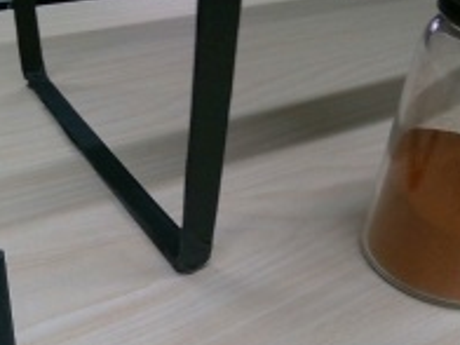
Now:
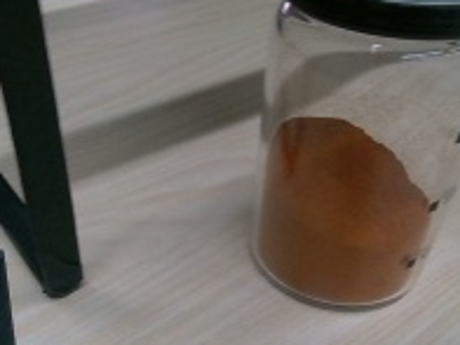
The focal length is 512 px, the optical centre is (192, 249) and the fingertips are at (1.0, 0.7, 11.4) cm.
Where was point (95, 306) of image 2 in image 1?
[220, 284]
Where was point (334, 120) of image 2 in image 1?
[451, 133]
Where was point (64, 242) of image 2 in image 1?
[205, 222]
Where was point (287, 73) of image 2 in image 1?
[427, 83]
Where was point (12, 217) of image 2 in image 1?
[138, 199]
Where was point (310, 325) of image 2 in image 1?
[423, 317]
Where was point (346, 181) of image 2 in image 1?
out of view
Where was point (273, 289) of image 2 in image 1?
[385, 284]
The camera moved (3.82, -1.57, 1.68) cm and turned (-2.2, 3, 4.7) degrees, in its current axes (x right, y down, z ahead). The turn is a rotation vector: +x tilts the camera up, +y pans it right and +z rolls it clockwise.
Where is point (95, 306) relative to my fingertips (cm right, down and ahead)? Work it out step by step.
Same point in image 1: (220, 284)
Lens distortion: small
Corrected for the turn = (220, 284) rotated by (2.2, -3, -4.7) degrees = (195, 263)
Disparity in x = 195 - 95 = 100 px
Pixels from centre = 195 - 192 = 3 px
Depth = (focal length * move right - pixels from centre * move ahead) / disparity = (512 * 3.82 - 3 * 1.68) / 100 = (1955.84 - 5.04) / 100 = 1950.8 / 100 = 19.5 cm
Right of the camera = (x - centre x) * depth / focal length = (95 - 192) * 19.5 / 512 = -3.7 cm
Down from the camera = (y - centre y) * depth / focal length = (306 - 249) * 19.5 / 512 = 2.2 cm
Offset = (right, down, depth) - fingertips = (-3.7, 2.2, 19.5) - (1.0, 0.7, 11.4) = (-4.7, 1.5, 8.1) cm
Would closing now pinch that exact spot? no
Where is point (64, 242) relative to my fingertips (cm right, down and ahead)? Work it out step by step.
Same point in image 1: (205, 222)
Lens distortion: small
Corrected for the turn = (205, 222) rotated by (2.2, -3, -4.7) degrees = (175, 202)
Disparity in x = 175 - 64 = 111 px
Pixels from centre = 175 - 192 = -17 px
Depth = (focal length * move right - pixels from centre * move ahead) / disparity = (512 * 3.82 - (-17) * 1.68) / 111 = (1955.84 - (-28.56)) / 111 = 1984.4 / 111 = 17.9 cm
Right of the camera = (x - centre x) * depth / focal length = (64 - 192) * 17.9 / 512 = -4.5 cm
Down from the camera = (y - centre y) * depth / focal length = (242 - 249) * 17.9 / 512 = -0.2 cm
Offset = (right, down, depth) - fingertips = (-4.5, -0.2, 17.9) - (1.0, 0.7, 11.4) = (-5.5, -0.9, 6.5) cm
Would closing now pinch that exact spot? no
